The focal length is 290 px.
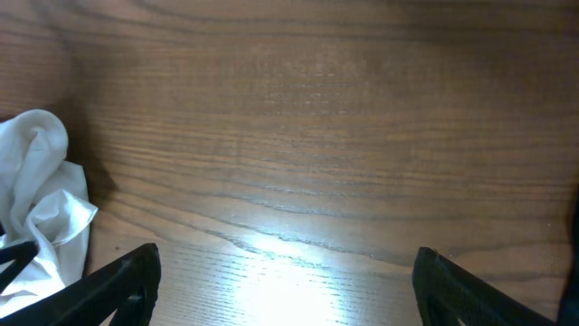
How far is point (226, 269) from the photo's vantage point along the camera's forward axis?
0.909ft

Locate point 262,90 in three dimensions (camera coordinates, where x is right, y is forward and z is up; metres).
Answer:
(-0.021, 0.256, 0.062)

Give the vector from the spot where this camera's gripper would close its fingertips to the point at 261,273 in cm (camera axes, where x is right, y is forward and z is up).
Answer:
(-2.3, 17.4, -6.8)

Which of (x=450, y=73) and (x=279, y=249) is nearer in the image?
(x=450, y=73)

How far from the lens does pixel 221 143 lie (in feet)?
0.89

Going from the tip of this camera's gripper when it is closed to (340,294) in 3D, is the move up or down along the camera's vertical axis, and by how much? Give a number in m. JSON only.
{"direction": "down", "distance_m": 0.079}

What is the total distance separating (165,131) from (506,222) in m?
0.30

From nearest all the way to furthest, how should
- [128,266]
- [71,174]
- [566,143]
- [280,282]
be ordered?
1. [128,266]
2. [566,143]
3. [280,282]
4. [71,174]

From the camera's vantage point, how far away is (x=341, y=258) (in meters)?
0.25

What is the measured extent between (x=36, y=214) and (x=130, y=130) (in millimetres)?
110

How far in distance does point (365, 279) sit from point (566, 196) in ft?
0.51

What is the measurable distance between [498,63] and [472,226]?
4.81 inches

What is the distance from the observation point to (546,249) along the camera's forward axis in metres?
0.21

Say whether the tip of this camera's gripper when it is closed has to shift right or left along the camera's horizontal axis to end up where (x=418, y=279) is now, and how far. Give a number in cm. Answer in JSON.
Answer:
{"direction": "right", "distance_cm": 4.2}

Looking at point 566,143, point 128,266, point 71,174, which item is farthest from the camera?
point 71,174

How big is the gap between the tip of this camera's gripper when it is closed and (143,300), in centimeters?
4.3

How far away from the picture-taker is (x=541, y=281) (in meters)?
0.21

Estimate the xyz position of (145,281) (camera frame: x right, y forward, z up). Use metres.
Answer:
(-0.042, 0.086, -0.035)

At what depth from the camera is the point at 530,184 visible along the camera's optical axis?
0.694 feet

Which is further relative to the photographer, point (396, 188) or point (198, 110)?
point (198, 110)

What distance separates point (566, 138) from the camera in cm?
20.5

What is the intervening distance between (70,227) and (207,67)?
20.4 centimetres

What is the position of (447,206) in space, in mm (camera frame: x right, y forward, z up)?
(124, 226, -34)

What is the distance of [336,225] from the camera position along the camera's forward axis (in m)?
0.25

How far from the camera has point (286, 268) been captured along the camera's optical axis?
0.860 feet

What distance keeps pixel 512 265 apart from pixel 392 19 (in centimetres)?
20.8

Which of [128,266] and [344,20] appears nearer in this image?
[128,266]
